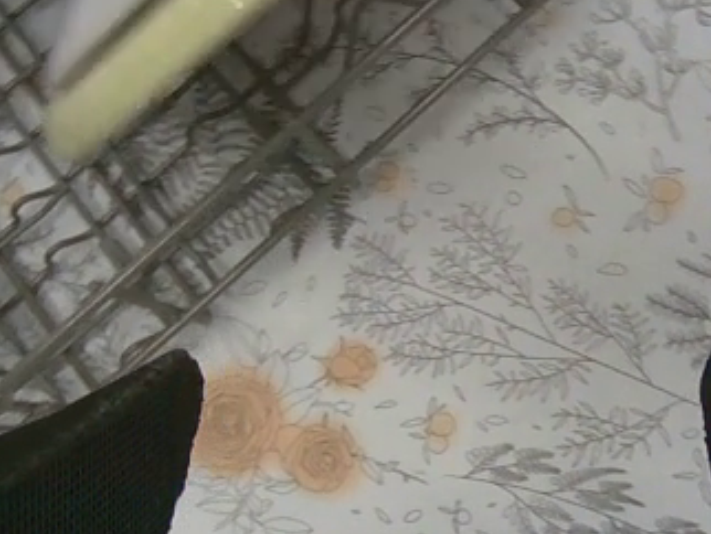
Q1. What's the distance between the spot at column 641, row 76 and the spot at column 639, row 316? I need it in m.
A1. 0.101 meters

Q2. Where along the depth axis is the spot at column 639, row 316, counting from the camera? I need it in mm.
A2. 333 millimeters

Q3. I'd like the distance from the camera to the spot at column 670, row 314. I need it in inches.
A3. 13.0 inches

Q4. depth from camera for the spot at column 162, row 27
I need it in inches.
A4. 8.3 inches

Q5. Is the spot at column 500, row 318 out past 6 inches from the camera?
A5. yes

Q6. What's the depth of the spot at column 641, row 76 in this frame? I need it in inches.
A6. 13.8 inches

